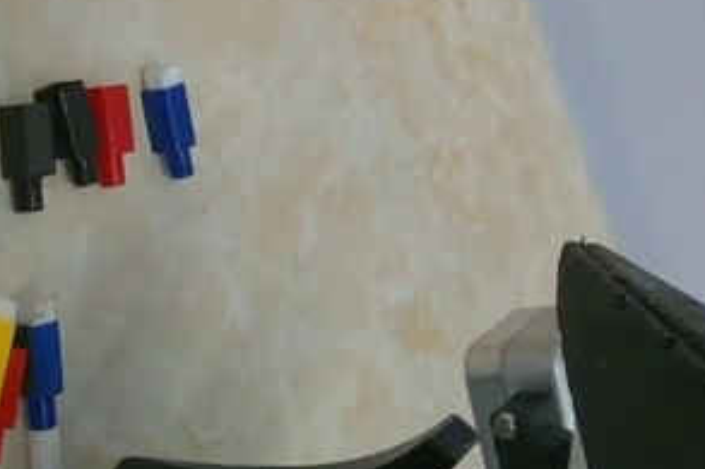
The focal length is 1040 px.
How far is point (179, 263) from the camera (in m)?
0.382
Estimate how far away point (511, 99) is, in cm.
63.8
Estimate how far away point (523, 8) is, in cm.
65.9
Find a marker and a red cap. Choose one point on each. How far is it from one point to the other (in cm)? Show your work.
Marker: pixel (46, 340), depth ≈ 31.3 cm
Red cap: pixel (109, 95), depth ≈ 34.3 cm
Gap across the image ≈ 7.7 cm
Depth gap = 34.3 - 31.3 = 3.0 cm
Straight-line distance = √(gap across the image² + depth gap²) = √(7.7² + 3.0²) = 8.3 cm
